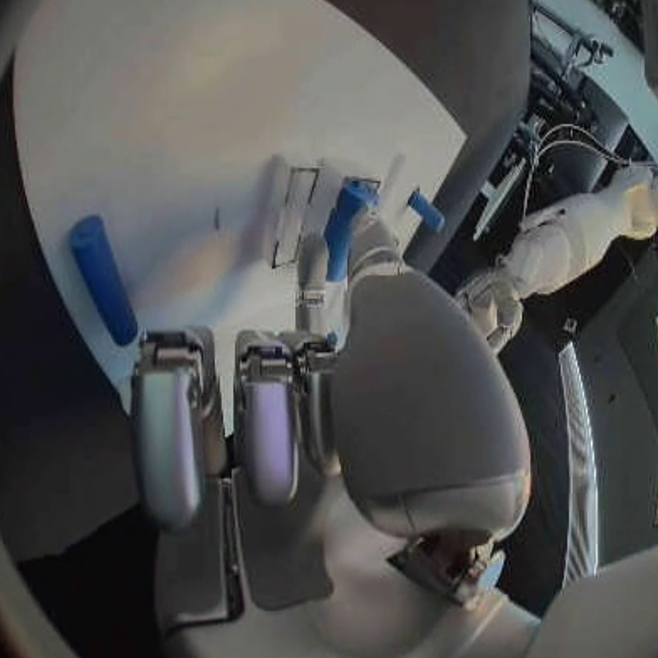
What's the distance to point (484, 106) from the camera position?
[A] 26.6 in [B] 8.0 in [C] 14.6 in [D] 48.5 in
[B]
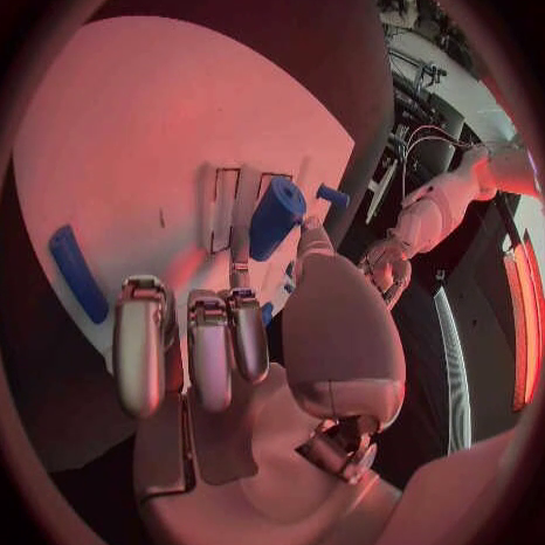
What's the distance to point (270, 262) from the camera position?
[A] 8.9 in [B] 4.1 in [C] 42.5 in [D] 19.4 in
[A]
